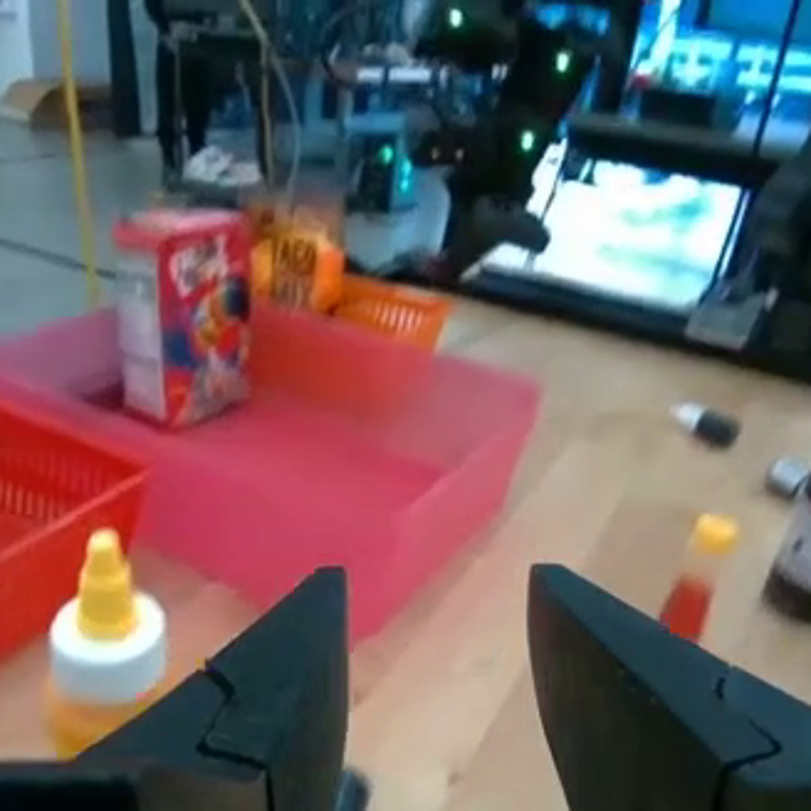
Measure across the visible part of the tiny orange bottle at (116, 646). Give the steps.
Actual span ~ 2.8 cm
Endpoints: (49, 641), (167, 650)
Span in the image = sqrt((167 - 49)**2 + (650 - 641)**2) = 118 px
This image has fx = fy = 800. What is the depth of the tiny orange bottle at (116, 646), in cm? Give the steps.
Depth = focal length * actual span / span in the image = 800 * 2.8 / 118 = 19.0 cm
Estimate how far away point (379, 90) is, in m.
4.878
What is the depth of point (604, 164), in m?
1.203
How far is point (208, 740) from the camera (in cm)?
6.1
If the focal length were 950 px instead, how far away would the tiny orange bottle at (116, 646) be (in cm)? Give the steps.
Depth = focal length * actual span / span in the image = 950 * 2.8 / 118 = 22.5 cm
